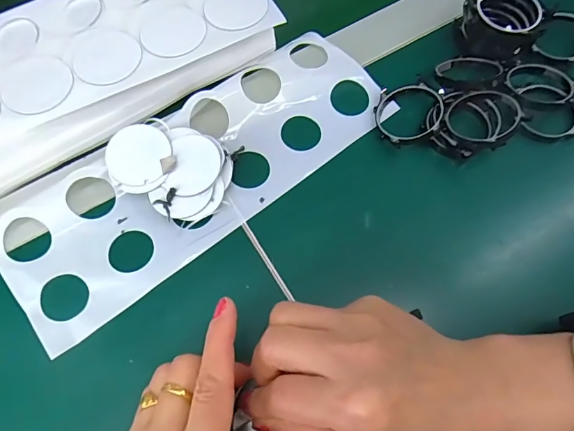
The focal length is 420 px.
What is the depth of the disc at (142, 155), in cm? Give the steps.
Opposite edges: (105, 154), (172, 154)
Actual size ≈ 4.3 cm
Apparent size = 172 - 105 = 67 px
Depth = focal length · actual size / apparent size = 420 · 4.3 / 67 = 27.0 cm
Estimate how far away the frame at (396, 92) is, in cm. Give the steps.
Opposite edges: (374, 112), (444, 112)
Actual size ≈ 4.8 cm
Apparent size = 444 - 374 = 70 px
Depth = focal length · actual size / apparent size = 420 · 4.8 / 70 = 28.8 cm
